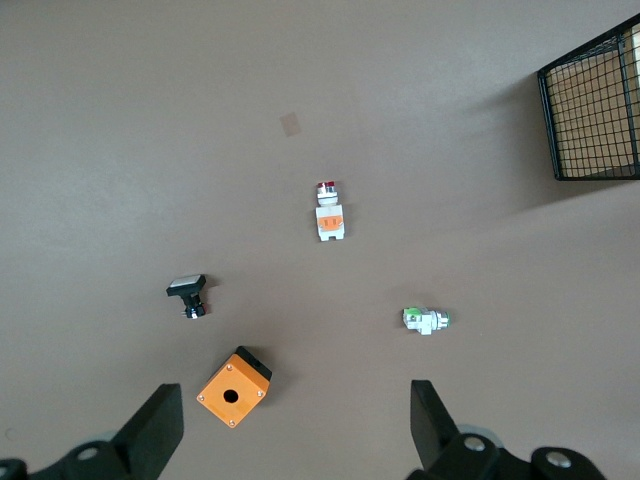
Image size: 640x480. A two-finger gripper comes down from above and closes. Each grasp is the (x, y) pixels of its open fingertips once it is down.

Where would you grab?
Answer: [[164, 296], [214, 277]]

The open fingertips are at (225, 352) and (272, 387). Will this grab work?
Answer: Yes

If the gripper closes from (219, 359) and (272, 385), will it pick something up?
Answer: Yes

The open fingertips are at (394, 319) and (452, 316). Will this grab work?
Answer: Yes

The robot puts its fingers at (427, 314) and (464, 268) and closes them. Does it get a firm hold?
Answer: No

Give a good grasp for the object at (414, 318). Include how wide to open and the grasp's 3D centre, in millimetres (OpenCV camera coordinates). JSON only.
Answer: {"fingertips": [[401, 337], [444, 296]], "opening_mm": 89, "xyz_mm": [151, 110, 587]}

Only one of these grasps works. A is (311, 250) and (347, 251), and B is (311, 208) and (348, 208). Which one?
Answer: B

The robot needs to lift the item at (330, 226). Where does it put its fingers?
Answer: [[309, 213], [348, 207]]

